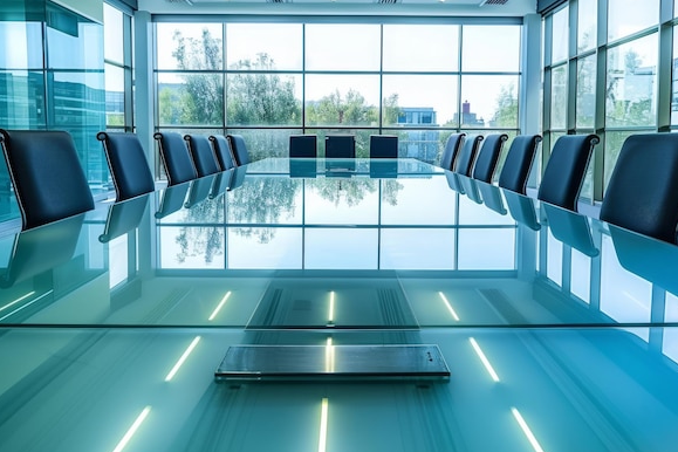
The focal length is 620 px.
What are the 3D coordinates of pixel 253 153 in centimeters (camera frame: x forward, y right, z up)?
(928, -128, 107)

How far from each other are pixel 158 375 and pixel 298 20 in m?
8.76

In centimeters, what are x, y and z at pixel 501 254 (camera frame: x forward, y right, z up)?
(109, 29, -5)

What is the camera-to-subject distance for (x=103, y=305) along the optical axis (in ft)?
2.43

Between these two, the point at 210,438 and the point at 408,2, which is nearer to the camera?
the point at 210,438

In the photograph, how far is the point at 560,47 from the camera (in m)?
8.13

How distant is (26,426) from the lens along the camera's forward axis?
0.45 m

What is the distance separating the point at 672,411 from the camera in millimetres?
478

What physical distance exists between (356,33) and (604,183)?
3977mm

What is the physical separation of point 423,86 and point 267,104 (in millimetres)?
2272

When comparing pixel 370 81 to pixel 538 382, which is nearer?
pixel 538 382

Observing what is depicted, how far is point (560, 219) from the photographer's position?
5.43ft

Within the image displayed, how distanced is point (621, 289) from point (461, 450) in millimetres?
525

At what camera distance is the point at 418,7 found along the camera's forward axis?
333 inches

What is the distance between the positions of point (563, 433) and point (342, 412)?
0.16m

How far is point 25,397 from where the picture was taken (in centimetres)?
50

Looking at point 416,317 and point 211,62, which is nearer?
point 416,317

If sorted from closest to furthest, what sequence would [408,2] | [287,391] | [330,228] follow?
[287,391], [330,228], [408,2]

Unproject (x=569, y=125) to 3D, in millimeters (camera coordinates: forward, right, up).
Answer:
(7791, 2896, 1256)

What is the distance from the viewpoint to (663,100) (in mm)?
5659

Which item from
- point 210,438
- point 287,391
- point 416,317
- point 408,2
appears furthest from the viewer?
point 408,2

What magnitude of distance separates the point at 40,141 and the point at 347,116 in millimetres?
7388

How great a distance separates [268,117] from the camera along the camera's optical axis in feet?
29.8
